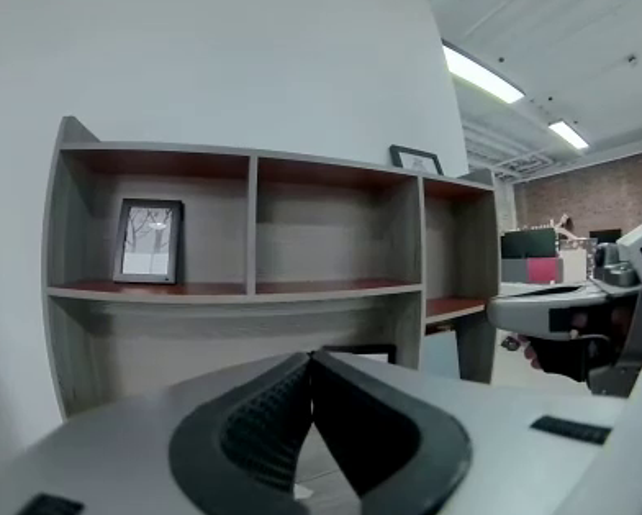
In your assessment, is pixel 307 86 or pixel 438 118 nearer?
pixel 307 86

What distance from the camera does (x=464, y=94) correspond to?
224.5cm

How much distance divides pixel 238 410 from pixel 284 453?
0.137ft

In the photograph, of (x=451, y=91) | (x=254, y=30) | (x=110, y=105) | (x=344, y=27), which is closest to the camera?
(x=110, y=105)

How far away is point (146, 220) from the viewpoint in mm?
377

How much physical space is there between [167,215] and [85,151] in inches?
6.85

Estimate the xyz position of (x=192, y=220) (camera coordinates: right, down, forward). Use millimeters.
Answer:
(-240, -66, 423)

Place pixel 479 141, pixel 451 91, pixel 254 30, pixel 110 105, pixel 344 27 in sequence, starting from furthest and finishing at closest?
pixel 479 141
pixel 451 91
pixel 344 27
pixel 254 30
pixel 110 105

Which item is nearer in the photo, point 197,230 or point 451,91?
point 197,230

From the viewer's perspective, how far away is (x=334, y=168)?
396 mm

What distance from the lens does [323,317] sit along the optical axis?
0.52 metres

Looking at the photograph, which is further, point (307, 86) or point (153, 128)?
point (307, 86)

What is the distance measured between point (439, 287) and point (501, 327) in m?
0.46

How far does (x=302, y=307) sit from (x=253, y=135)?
36.5cm

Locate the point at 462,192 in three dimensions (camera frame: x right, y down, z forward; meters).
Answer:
(0.344, -0.149, 0.545)

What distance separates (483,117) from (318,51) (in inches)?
131.30

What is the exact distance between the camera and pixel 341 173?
419mm

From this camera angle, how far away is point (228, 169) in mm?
386

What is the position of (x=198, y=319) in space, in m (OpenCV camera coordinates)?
(-0.225, 0.119, 0.429)

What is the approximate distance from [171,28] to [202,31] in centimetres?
7.8

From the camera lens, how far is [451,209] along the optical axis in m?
0.64

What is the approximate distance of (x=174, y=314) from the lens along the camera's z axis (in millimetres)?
409

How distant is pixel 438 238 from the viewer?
625 millimetres
